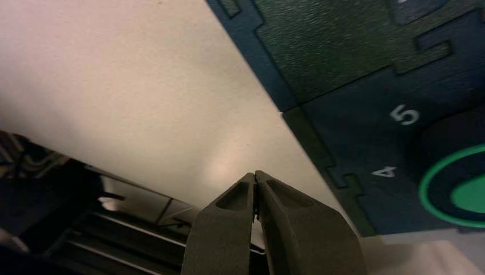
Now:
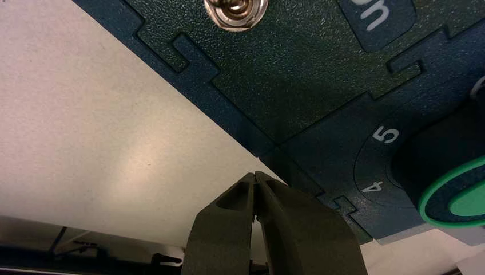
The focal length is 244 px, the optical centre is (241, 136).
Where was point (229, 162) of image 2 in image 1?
hidden
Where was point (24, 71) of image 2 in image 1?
[172, 51]
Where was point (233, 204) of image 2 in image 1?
on the gripper
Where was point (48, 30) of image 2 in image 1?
[194, 14]
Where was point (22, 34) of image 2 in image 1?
[176, 19]
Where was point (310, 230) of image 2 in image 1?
on the gripper
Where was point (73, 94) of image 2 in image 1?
[203, 70]
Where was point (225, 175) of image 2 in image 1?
hidden
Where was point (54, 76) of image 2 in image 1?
[191, 54]
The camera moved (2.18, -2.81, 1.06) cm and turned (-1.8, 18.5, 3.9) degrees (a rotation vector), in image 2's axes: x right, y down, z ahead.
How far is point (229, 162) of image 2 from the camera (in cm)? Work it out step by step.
Match in image 1: hidden, so can't triangulate
Estimated depth ≈ 22.5 cm
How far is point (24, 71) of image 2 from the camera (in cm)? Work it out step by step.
Match in image 1: (172, 51)
Lens distortion: small
With the camera's turn undone = (172, 51) rotated by (1.8, -18.5, -3.9) degrees = (65, 36)
Disparity in x = 65 - 24 = 41 px
Pixels from centre = 65 - 241 = -176 px
Depth = (focal length * move right - pixels from centre * move ahead) / disparity = (244 * 2.18 - (-176) * 1.06) / 41 = (531.92 - (-186.56)) / 41 = 718.48 / 41 = 17.5 cm
